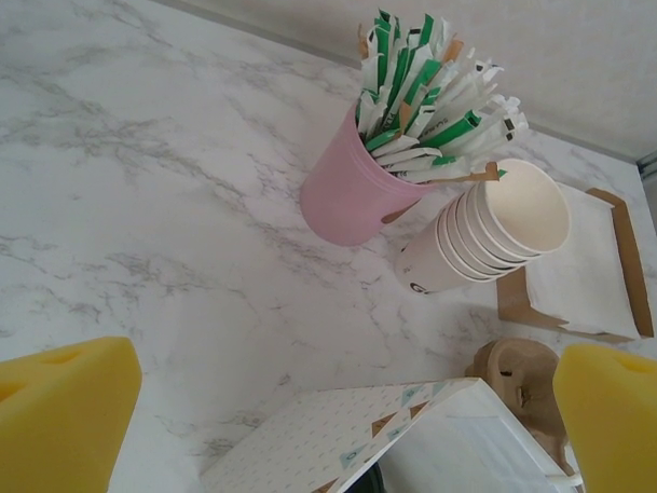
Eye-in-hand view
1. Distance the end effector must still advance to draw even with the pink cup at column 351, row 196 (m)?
0.298 meters
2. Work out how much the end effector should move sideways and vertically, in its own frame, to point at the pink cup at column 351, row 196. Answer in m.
right: 0.001 meters, down: 0.093 meters
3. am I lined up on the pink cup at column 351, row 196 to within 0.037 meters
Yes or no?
no
